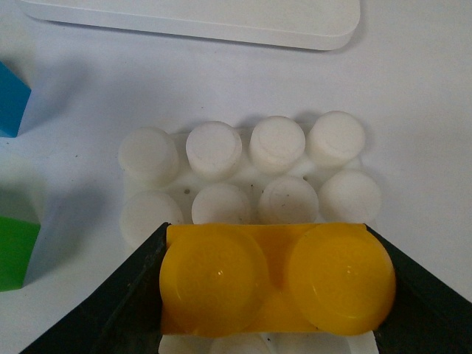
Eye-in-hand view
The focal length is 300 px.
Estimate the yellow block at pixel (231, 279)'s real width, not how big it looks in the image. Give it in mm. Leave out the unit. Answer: 28
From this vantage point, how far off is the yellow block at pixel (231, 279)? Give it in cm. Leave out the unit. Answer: 6.9
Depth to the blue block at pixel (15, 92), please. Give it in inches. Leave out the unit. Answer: 6.1
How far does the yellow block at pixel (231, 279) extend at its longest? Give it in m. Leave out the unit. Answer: 0.057
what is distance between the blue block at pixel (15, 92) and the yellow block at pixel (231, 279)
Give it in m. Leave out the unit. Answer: 0.159
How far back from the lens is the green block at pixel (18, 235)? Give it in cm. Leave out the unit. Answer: 12.9
